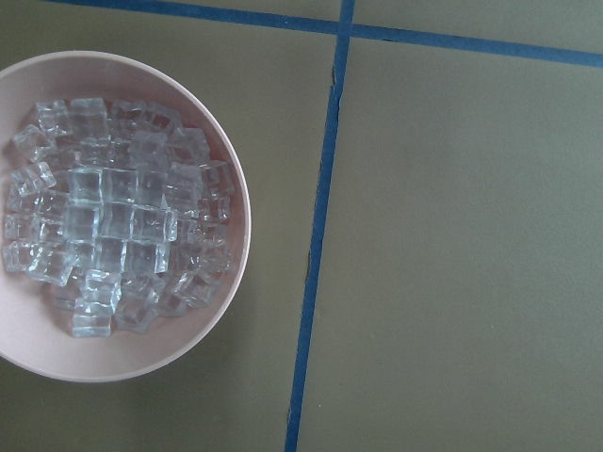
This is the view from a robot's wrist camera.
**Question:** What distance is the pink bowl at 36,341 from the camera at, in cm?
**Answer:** Approximately 29.6 cm.

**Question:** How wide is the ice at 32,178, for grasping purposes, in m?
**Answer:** 0.026 m

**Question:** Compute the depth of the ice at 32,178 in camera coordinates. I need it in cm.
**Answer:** 30.8 cm.

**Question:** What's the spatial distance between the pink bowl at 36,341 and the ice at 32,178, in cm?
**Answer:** Around 11.3 cm, point to point.

